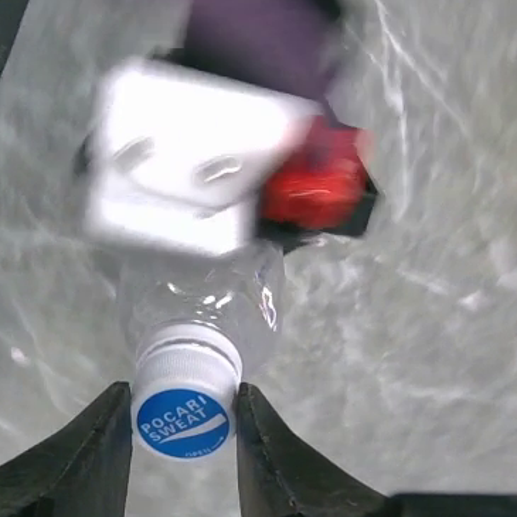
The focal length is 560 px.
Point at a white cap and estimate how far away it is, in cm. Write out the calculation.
Position in the image: (187, 363)
Endpoints: (134, 385), (233, 397)
Apparent size = sqrt((233 - 134)^2 + (397 - 385)^2) = 100 px
Real size ≈ 2.5 cm
Distance = focal length * real size / apparent size = 560 * 2.5 / 100 = 14.0 cm
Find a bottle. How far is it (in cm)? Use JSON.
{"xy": [200, 320], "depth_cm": 15.4}
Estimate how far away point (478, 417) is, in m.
0.530
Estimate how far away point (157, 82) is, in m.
0.137
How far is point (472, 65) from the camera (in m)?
0.433
